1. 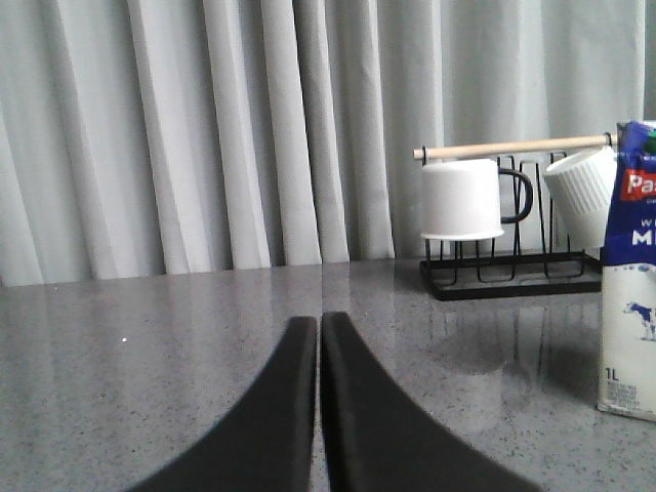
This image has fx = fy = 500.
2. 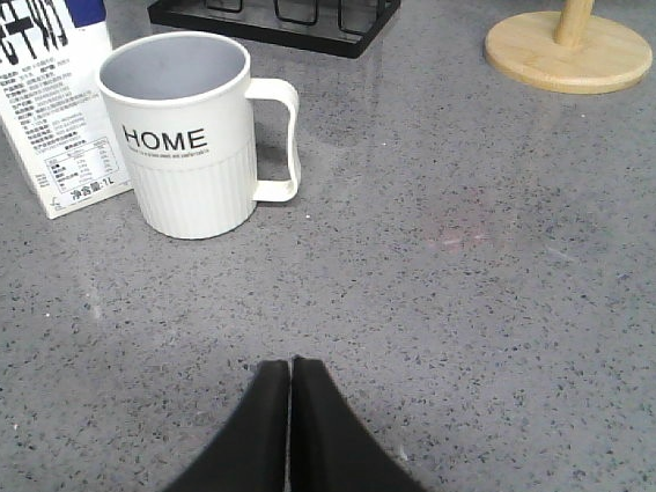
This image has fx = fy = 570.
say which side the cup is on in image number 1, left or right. Right
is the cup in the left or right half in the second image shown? Left
